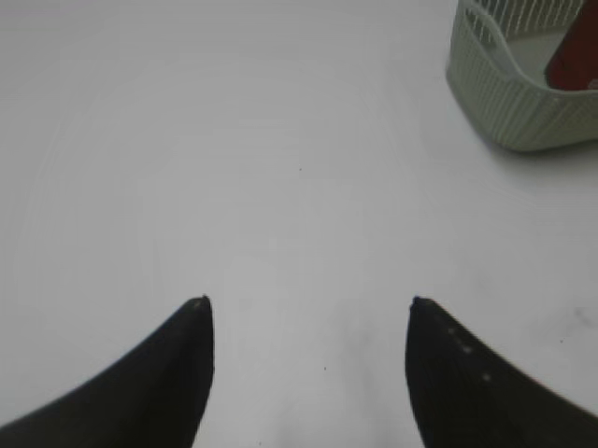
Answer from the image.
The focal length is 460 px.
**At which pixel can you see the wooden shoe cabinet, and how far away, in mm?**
This image doesn't seem to have a wooden shoe cabinet in it.

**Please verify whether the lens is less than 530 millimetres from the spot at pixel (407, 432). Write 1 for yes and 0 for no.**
1

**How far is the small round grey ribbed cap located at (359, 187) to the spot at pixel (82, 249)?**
I don't see the small round grey ribbed cap anywhere in the frame.

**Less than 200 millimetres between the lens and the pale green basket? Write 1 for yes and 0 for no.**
0

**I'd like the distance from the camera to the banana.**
I can't see the banana here.

